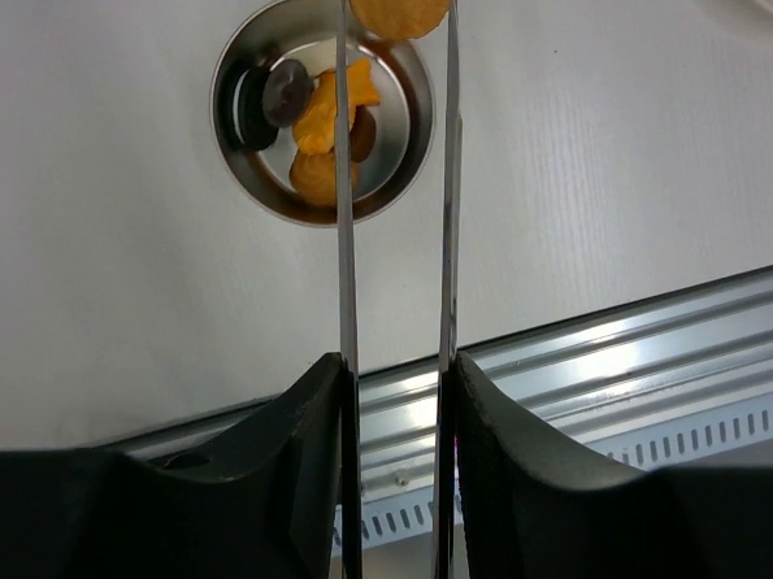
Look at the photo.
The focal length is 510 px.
end effector to the food @ (399, 13) axial (cm): 11.7
